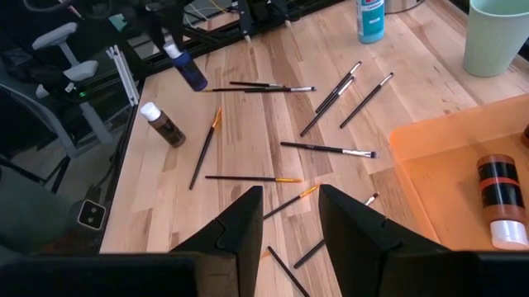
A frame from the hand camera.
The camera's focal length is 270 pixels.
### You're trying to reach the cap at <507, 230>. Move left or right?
right

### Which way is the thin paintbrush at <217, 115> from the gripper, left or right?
left

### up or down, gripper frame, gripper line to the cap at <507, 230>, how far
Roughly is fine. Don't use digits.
down: eleven centimetres

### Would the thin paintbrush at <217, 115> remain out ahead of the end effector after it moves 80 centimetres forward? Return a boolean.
false

